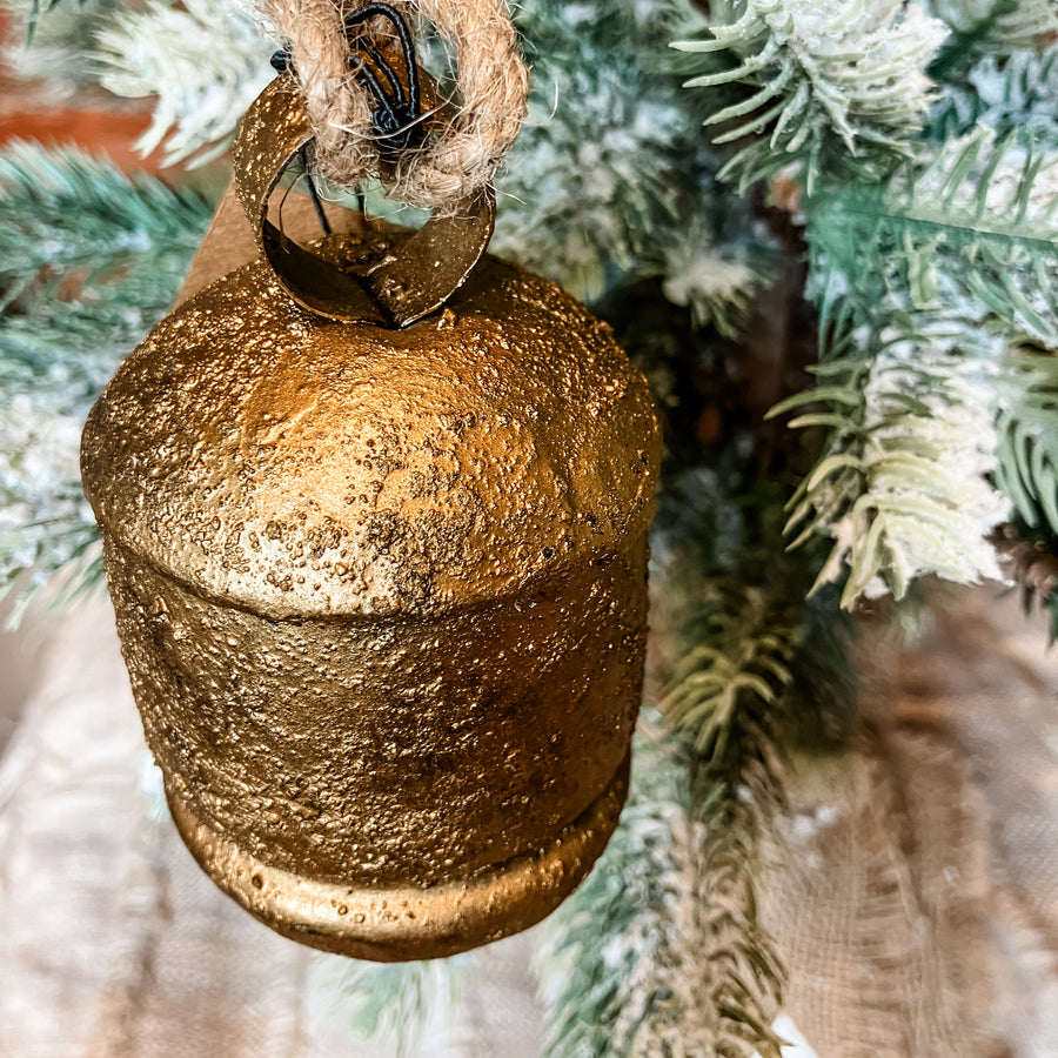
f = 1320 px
Question: Depth to the metal loop on bell at (327, 281), please. Answer in cm.
Answer: 18.4 cm

Question: I want to know how far the bell rim at (409, 906) is from the camera. Answer in cm.
Answer: 20.5 cm

Question: camera to the antique brass bell at (379, 587) distance pls
Answer in cm.
Answer: 17.1 cm

